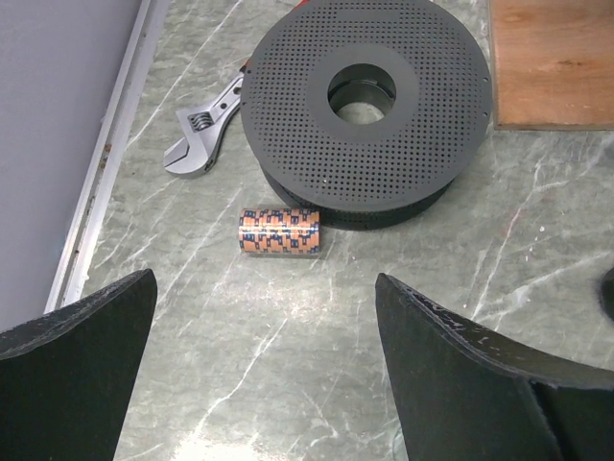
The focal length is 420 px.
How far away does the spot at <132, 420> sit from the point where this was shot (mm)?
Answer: I'd estimate 355 mm.
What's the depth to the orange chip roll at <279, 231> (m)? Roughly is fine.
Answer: It's about 0.34 m away.
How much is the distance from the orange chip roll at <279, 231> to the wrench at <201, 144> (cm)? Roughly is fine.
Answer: approx 13 cm
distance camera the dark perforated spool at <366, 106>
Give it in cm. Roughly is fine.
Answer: 40 cm, roughly.
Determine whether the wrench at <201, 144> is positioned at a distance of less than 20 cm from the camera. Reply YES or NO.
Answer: NO
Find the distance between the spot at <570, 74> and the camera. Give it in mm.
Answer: Somewhere near 385 mm.
